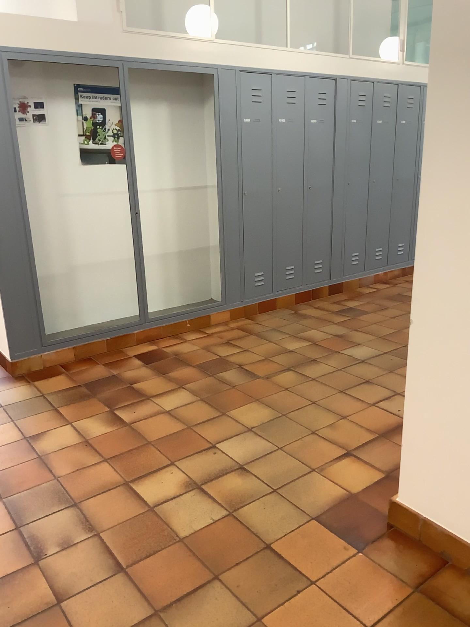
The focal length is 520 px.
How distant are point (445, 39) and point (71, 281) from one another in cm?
340

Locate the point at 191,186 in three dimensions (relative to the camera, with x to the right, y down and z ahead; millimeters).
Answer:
(-399, -1116, 4820)

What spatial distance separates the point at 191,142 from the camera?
470cm

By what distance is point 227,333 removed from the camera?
14.6 feet

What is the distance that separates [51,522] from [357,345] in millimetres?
2639

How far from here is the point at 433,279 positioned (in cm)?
179

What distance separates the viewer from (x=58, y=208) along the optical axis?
411 cm

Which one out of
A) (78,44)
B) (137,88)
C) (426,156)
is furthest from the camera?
(137,88)

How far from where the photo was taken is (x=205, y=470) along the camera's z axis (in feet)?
8.41

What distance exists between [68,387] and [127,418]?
0.66 metres

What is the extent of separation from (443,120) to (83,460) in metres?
2.24

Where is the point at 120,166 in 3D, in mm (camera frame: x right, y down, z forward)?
(-939, -1153, 4281)

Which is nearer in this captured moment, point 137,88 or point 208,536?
point 208,536

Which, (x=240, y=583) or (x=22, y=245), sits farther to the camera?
(x=22, y=245)

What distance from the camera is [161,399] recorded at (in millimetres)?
3309

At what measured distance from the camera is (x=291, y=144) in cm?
493

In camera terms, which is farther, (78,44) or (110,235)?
(110,235)

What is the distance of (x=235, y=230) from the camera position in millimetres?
4738

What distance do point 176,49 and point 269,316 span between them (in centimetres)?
237

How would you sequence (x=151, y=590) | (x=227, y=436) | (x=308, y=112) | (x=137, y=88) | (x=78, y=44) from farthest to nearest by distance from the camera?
(x=308, y=112)
(x=137, y=88)
(x=78, y=44)
(x=227, y=436)
(x=151, y=590)

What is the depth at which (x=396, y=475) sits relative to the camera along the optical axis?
2.43 metres

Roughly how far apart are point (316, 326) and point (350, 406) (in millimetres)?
1507

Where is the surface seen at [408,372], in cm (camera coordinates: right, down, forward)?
(65, 25, 195)
